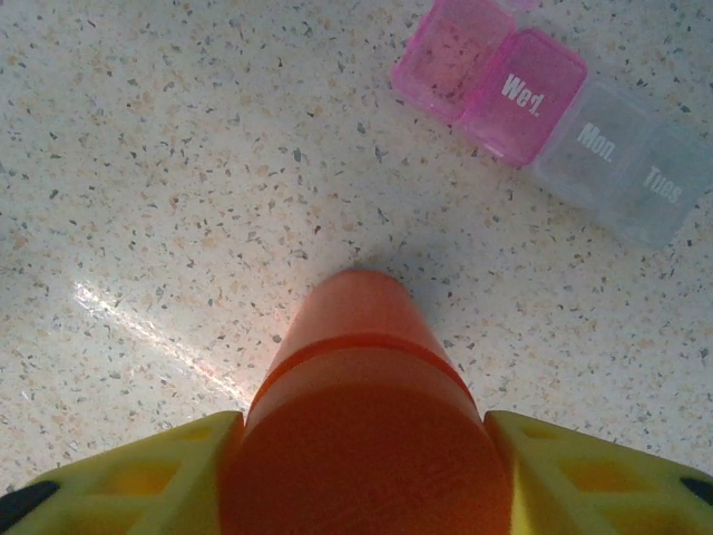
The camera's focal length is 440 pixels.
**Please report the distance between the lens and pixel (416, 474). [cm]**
7.2 cm.

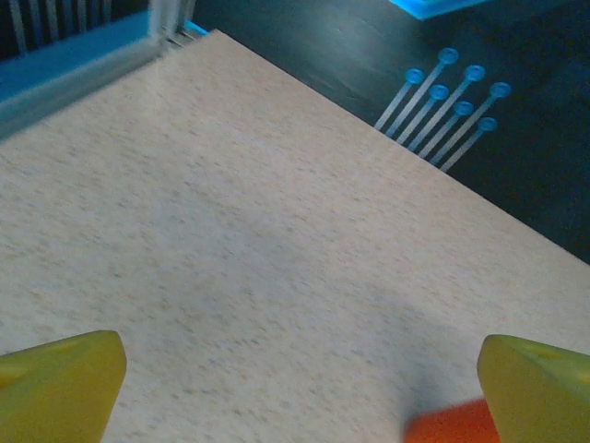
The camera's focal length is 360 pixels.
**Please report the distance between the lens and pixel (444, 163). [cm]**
49.9 cm.

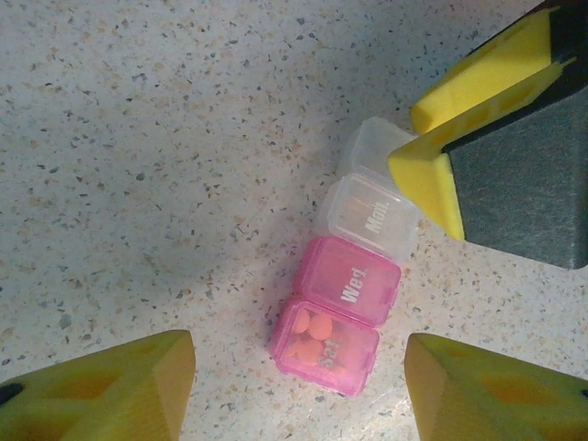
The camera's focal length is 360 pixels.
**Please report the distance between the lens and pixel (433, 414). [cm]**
7.3 cm.

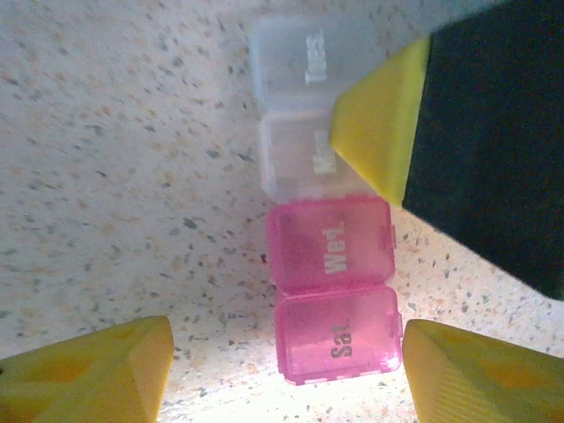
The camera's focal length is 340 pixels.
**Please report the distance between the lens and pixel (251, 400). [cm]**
12.6 cm.

